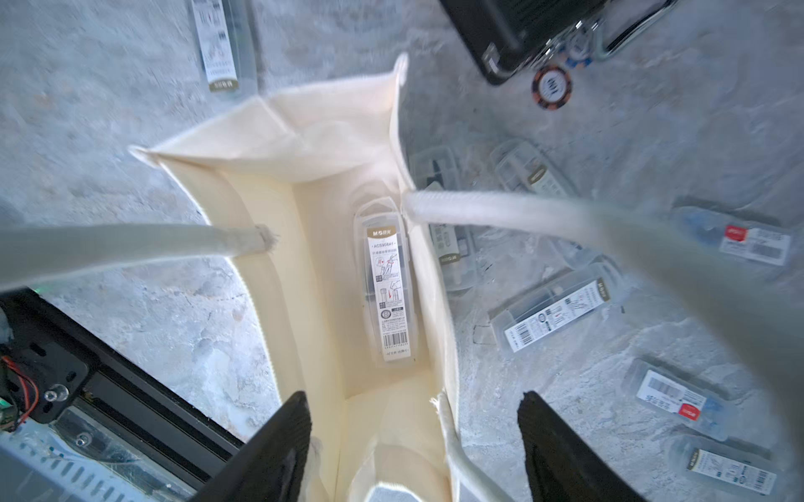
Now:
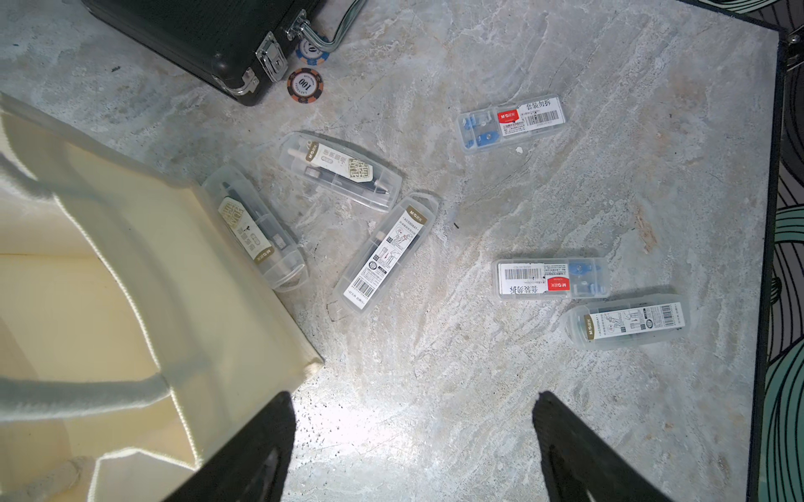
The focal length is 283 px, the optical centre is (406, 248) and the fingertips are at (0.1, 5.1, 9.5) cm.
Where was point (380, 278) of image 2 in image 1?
[542, 332]
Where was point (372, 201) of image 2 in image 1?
[562, 248]
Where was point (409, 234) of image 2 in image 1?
[587, 304]
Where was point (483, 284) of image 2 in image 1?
[617, 373]
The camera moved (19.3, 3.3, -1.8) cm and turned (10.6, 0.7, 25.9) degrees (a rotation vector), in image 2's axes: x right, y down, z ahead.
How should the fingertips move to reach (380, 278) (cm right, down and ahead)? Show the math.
Match in image 1: (542, 332)
Lens distortion: small
With the camera's turn undone = (542, 332) rotated by (-10.6, -0.7, -25.9) degrees = (581, 317)
Parallax in x = 581 - 380 = 201 px
Pixels from centre = 581 - 406 = 175 px
Depth = (focal length * move right - pixels from centre * move ahead) / parallax = (283 * 19.3 - 175 * (-1.8)) / 201 = (5461.9 - (-315)) / 201 = 5776.9 / 201 = 28.7 cm
Right of the camera ≈ -2.7 cm
Down from the camera ≈ 2.8 cm
Offset = (right, down, depth) - fingertips = (-2.7, 2.8, 28.7) - (0.1, 5.1, 9.5) = (-2.8, -2.3, 19.2) cm
Between the fingers? no
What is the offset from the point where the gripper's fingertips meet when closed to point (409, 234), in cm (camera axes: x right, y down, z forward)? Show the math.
Match in image 1: (587, 304)
Lens distortion: small
With the camera's turn undone = (587, 304) rotated by (-10.6, -0.7, -25.9) degrees = (605, 271)
Parallax in x = 605 - 409 = 196 px
Pixels from centre = 605 - 406 = 199 px
Depth = (focal length * move right - pixels from centre * move ahead) / parallax = (283 * 19.3 - 199 * (-1.8)) / 196 = (5461.9 - (-358.2)) / 196 = 5820.1 / 196 = 29.7 cm
Right of the camera = (x - centre x) * depth / focal length = (409 - 406) * 29.7 / 283 = 0.3 cm
Down from the camera = (y - centre y) * depth / focal length = (234 - 248) * 29.7 / 283 = -1.5 cm
Offset = (right, down, depth) - fingertips = (0.3, -1.5, 29.7) - (0.1, 5.1, 9.5) = (0.2, -6.6, 20.2) cm
Between the fingers? no
